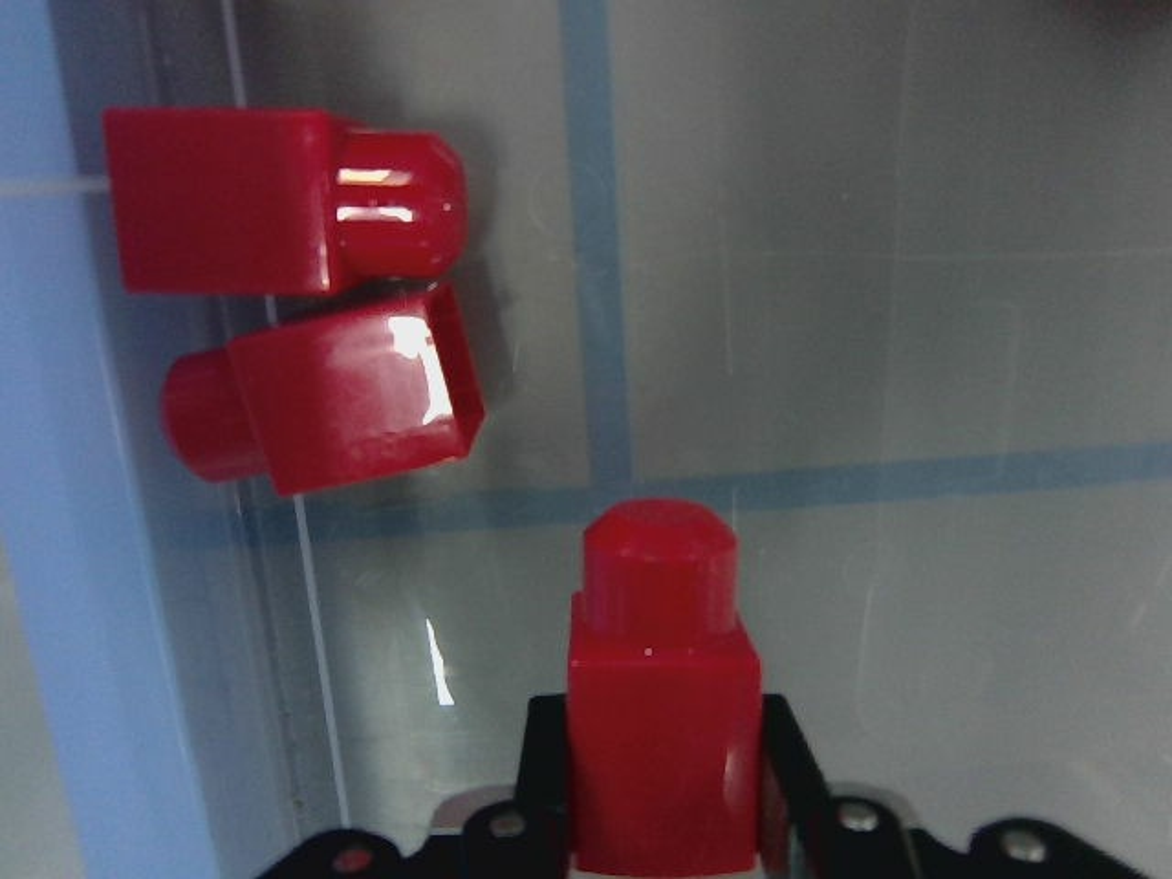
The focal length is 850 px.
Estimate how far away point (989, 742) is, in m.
0.226
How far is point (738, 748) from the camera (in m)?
0.137
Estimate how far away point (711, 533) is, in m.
0.144
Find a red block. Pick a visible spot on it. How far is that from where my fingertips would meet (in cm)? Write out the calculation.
Where the fingertips would meet: at (656, 747), depth ≈ 16.0 cm
Red block: at (286, 202), depth ≈ 14.5 cm
Forward = object depth − fingertip depth = 14.5 − 16.0 = -1.5 cm
Right of the fingertips ≈ -6.4 cm
Down from the fingertips ≈ -9.9 cm
Distance = √(forward² + right² + down²) = √((-1.5)² + (-6.4)² + (-9.9)²) = 11.9 cm
